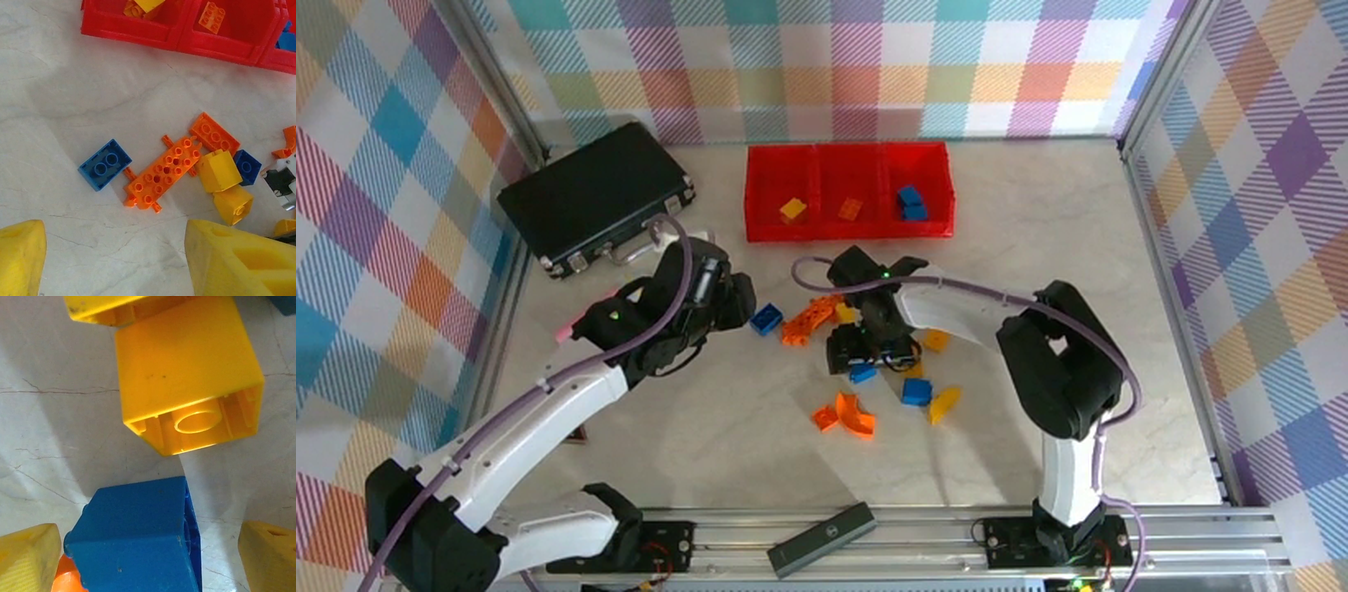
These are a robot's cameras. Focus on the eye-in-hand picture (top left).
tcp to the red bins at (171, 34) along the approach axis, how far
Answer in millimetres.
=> around 277 mm
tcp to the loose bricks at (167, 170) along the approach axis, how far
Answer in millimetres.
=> around 182 mm
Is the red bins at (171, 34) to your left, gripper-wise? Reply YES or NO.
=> NO
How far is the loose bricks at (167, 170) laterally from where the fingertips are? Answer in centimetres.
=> right by 6.1 cm
